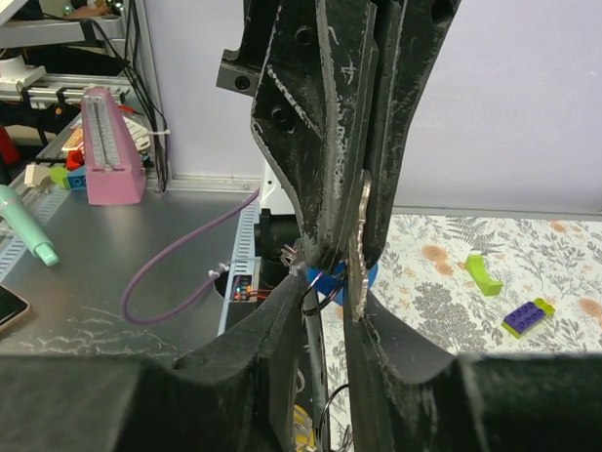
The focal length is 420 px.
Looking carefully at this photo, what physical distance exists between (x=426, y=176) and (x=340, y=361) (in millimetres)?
506

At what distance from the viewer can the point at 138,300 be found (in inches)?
25.04

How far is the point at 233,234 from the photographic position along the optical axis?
767mm

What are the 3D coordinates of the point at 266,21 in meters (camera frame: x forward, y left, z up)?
(0.160, 0.013, 0.077)

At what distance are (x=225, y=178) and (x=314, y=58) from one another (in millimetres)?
780

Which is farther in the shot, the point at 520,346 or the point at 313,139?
the point at 520,346

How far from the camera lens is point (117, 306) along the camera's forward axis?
62.5 cm

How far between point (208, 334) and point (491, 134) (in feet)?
2.210

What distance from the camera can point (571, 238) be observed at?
2.648 ft

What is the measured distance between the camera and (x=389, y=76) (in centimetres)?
11.9

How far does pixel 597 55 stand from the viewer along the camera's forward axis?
750 mm

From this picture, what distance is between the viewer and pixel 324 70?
118 mm

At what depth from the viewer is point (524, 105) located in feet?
2.664

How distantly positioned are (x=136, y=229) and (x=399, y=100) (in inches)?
28.59

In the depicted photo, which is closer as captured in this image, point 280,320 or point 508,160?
point 280,320

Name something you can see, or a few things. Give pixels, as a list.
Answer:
- blue key tag [336, 278]

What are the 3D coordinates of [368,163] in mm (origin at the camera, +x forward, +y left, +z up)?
(117, -19, 17)
